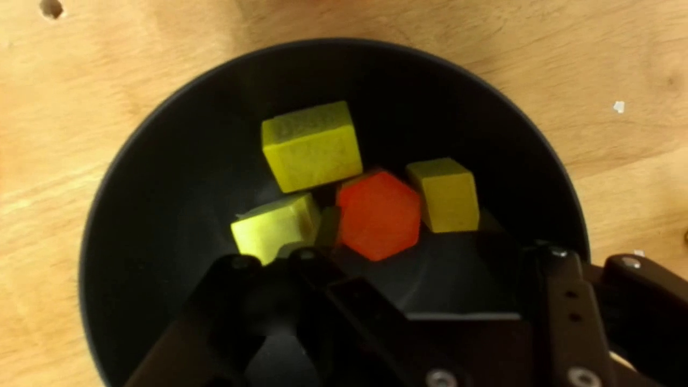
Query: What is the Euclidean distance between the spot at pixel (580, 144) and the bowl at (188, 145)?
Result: 17.8 cm
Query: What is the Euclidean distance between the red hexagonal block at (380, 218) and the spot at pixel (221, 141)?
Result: 7.3 cm
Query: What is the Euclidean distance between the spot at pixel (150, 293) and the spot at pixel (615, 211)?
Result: 21.8 cm
